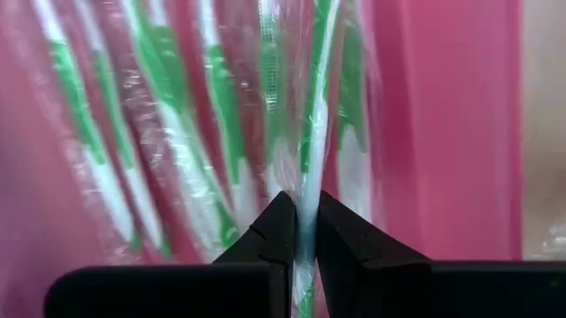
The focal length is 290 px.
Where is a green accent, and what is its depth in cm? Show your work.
Pixel: (65, 67)
Opposite edges: (56, 40), (100, 163)
Apparent span = sqrt((100 - 56)^2 + (163 - 40)^2) = 131 px
True span ≈ 6.0 cm
Depth = focal length * true span / apparent span = 290 * 6.0 / 131 = 13.3 cm
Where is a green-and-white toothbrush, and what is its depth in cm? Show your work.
Pixel: (218, 76)
Opposite edges: (217, 116), (239, 111)
Apparent span = sqrt((239 - 217)^2 + (116 - 111)^2) = 23 px
True span ≈ 1.0 cm
Depth = focal length * true span / apparent span = 290 * 1.0 / 23 = 12.6 cm
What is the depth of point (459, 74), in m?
0.104
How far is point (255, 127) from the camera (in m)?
0.123
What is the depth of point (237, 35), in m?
0.116
